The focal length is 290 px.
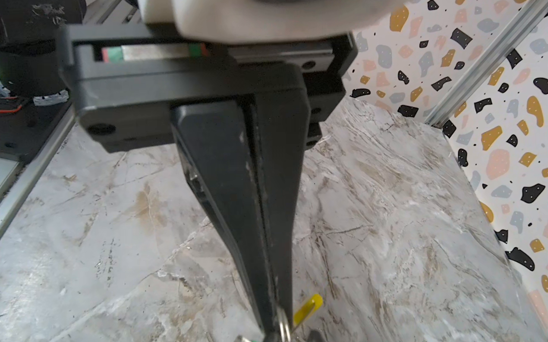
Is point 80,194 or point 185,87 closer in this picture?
point 185,87

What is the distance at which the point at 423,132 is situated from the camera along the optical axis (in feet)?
2.231

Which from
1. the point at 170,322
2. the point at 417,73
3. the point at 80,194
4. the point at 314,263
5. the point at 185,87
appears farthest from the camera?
the point at 417,73

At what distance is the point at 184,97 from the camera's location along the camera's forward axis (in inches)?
3.53

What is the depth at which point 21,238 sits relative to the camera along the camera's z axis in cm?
27.4

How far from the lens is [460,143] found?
70.0cm

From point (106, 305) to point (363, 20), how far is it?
0.296 metres

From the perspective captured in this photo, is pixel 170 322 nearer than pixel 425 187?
Yes

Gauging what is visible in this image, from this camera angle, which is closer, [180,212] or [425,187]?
[180,212]

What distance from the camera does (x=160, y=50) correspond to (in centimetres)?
9.3

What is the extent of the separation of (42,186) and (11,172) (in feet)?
0.099

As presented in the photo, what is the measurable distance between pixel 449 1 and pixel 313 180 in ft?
1.567

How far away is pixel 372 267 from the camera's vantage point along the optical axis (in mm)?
385

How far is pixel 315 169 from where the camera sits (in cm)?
46.6

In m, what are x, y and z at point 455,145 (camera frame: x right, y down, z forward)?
(0.464, -0.061, 0.713)

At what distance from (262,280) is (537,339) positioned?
1.801 ft

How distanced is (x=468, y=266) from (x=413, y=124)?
13.73 inches

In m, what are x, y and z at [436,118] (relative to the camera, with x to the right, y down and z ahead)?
(0.440, -0.133, 0.763)

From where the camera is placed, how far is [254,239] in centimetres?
9.8

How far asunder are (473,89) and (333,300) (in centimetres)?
64.4

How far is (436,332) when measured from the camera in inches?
14.07

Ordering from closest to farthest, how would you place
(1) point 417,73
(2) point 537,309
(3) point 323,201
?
(3) point 323,201 → (2) point 537,309 → (1) point 417,73

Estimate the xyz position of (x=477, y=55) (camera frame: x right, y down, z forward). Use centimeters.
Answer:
(48.0, -25.4, 65.9)
